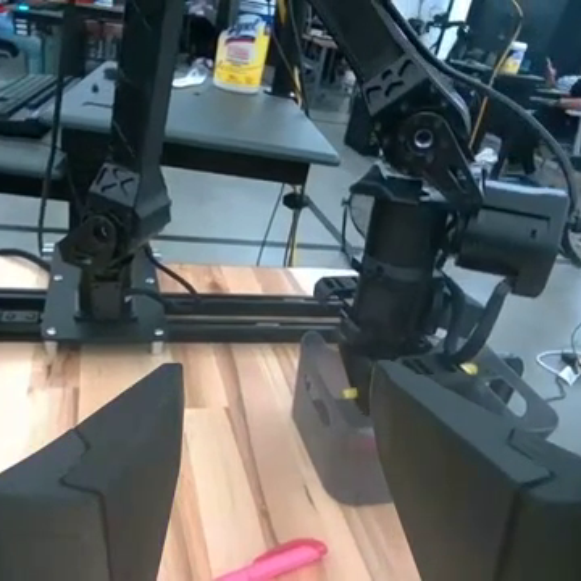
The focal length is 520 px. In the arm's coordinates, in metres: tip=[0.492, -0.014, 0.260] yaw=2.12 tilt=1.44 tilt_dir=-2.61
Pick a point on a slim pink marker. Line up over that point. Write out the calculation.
Slim pink marker: at (302, 551)
Going straight down, the gripper lands: below the image
Gap right in the image ≈ 0.080 m
Gap up in the image ≈ 0.154 m
Image right, in the arm's axes = (cos(yaw), sin(yaw)) = (cos(2.12), sin(2.12)) = (-0.522, 0.853)
Image up, in the arm's axes = (-sin(yaw), cos(yaw)) = (-0.853, -0.522)
Move = gap right × image right + gap up × image up = 0.080 × (-0.522, 0.853) + 0.154 × (-0.853, -0.522) = (-0.173, -0.012) m
Target = tip + move = (0.492, -0.014) + (-0.173, -0.012) = (0.319, -0.026) m
Distance to move = √((-0.173)² + (-0.012)²) = 0.173 m
Lined up before the move (within 0.02 m)? 0.173 ≥ 0.02, so no
